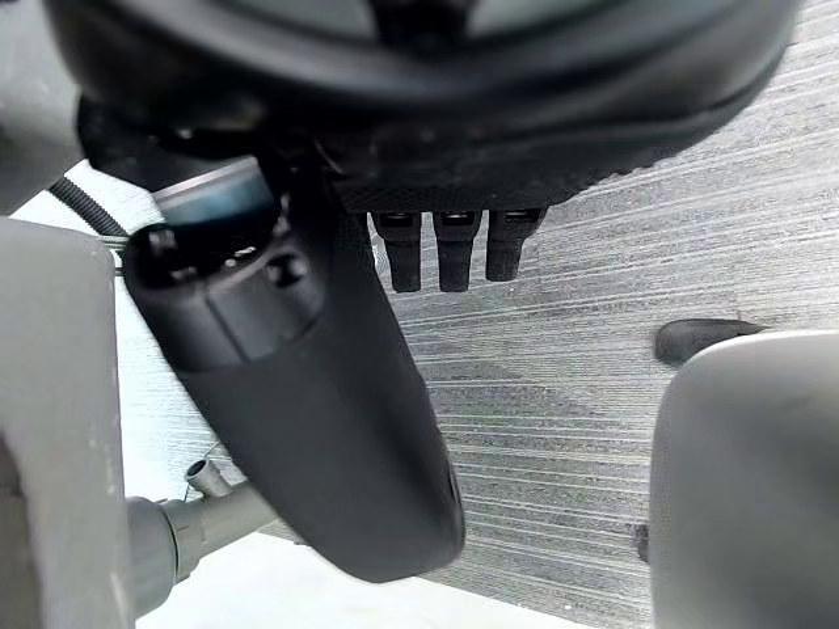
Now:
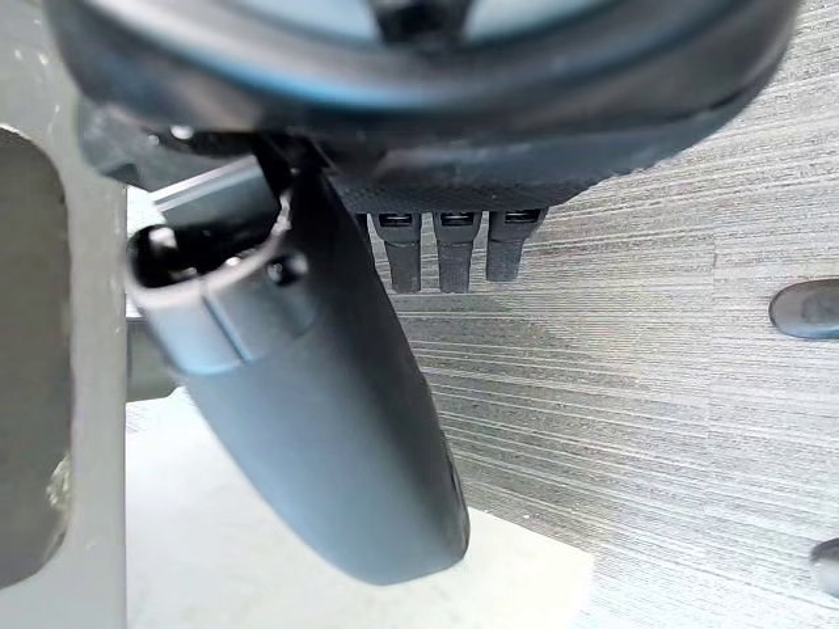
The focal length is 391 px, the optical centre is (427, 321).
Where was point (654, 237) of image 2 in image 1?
[671, 296]
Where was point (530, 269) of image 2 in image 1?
[538, 333]
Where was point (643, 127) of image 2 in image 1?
on the gripper
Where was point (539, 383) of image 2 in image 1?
[564, 456]
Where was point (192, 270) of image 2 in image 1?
on the gripper
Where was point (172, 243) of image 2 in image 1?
on the gripper
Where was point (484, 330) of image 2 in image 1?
[494, 401]
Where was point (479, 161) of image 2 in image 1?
on the gripper
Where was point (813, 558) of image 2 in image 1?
out of view
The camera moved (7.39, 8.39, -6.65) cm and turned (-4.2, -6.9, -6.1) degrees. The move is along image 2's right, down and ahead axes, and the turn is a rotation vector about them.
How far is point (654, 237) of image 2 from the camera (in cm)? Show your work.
Match in image 1: (671, 296)
Lens distortion: small
With the camera's turn undone = (671, 296) rotated by (4.2, 6.9, 6.1) degrees = (747, 295)
Parallax in x = 747 - 654 = 93 px
Pixels from centre = 747 - 427 = 320 px
Depth = (focal length * move right - pixels from centre * move ahead) / parallax = (391 * 7.39 - 320 * (-6.65)) / 93 = (2889.49 - (-2128)) / 93 = 5017.49 / 93 = 54.0 cm
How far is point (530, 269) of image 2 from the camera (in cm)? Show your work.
Match in image 1: (538, 333)
Lens distortion: small
With the camera's turn undone = (538, 333) rotated by (4.2, 6.9, 6.1) degrees = (590, 319)
Parallax in x = 590 - 530 = 60 px
Pixels from centre = 590 - 427 = 163 px
Depth = (focal length * move right - pixels from centre * move ahead) / parallax = (391 * 7.39 - 163 * (-6.65)) / 60 = (2889.49 - (-1083.95)) / 60 = 3973.44 / 60 = 66.2 cm
